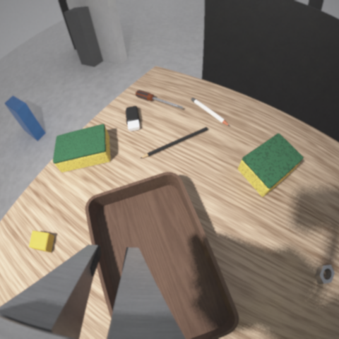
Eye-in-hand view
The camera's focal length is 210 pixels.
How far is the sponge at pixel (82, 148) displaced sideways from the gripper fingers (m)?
left 0.088 meters
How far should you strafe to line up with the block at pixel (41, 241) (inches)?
left 5.3 inches
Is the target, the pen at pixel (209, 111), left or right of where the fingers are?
right
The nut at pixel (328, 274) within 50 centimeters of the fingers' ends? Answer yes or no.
yes
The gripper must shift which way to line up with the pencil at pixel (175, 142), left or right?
right
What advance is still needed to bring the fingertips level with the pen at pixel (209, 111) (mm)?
approximately 277 millimeters
